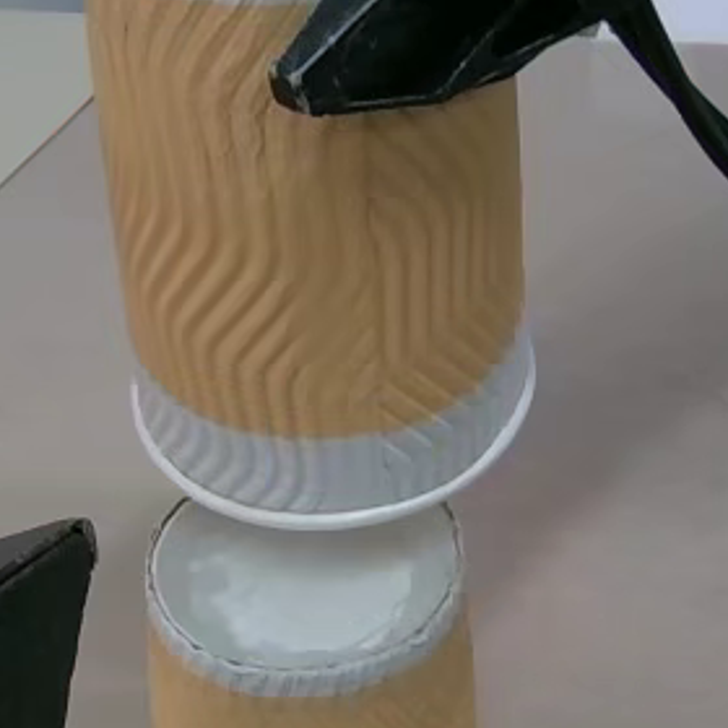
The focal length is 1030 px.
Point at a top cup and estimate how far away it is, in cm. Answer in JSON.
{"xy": [323, 269], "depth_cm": 12.2}
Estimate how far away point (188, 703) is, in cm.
15.9
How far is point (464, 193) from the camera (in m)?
0.123
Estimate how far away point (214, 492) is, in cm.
14.5
